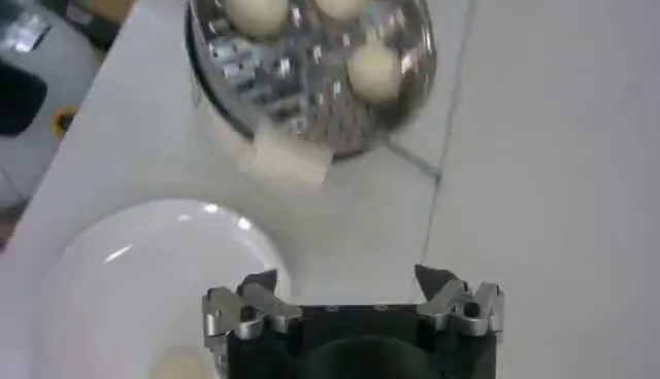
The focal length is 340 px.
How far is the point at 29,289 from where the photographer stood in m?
0.401

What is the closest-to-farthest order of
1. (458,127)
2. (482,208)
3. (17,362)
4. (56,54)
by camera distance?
(17,362)
(482,208)
(458,127)
(56,54)

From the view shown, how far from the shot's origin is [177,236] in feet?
1.521

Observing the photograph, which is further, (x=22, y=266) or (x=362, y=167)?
(x=362, y=167)

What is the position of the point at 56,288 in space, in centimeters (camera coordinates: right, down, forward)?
(-33.3, 11.4, 40.0)

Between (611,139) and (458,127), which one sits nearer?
(611,139)

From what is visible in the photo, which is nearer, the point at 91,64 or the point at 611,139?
the point at 611,139

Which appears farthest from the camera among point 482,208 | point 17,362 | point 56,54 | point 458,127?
point 56,54

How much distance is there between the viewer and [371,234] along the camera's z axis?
23.66 inches

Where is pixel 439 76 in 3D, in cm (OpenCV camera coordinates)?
(23.5, -25.7, 73.2)

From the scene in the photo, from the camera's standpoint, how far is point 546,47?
565 mm

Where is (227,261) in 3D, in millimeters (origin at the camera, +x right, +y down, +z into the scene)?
(-153, 97, 488)

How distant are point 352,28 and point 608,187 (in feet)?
1.268

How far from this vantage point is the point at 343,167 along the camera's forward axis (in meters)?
0.602

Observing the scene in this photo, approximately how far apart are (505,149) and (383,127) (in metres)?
0.283

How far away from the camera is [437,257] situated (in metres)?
0.618

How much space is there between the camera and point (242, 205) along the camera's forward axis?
519 millimetres

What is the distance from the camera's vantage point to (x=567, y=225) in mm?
429

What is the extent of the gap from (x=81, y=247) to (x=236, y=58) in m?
0.301

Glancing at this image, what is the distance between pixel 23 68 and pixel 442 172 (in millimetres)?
1054

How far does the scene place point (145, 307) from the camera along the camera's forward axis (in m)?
0.442

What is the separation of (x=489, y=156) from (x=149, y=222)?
55.5cm

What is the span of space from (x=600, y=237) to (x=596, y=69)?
246 millimetres
